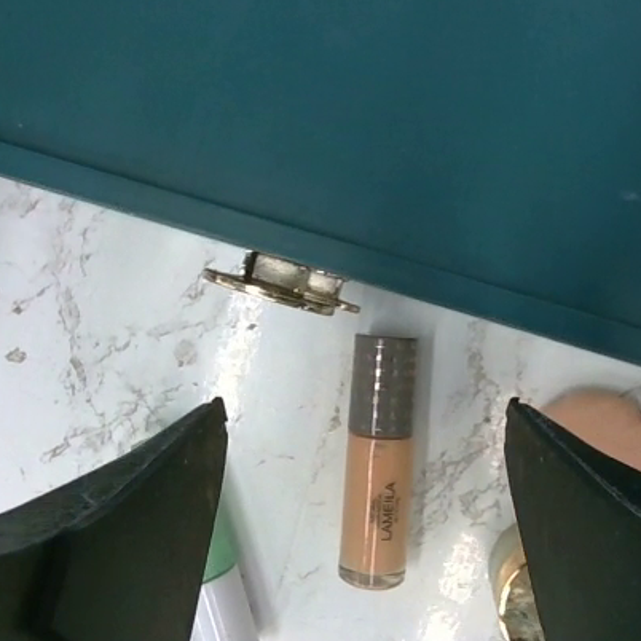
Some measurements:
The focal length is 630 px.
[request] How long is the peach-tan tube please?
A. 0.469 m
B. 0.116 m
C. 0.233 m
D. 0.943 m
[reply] B.
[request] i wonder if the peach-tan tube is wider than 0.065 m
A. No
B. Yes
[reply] A.
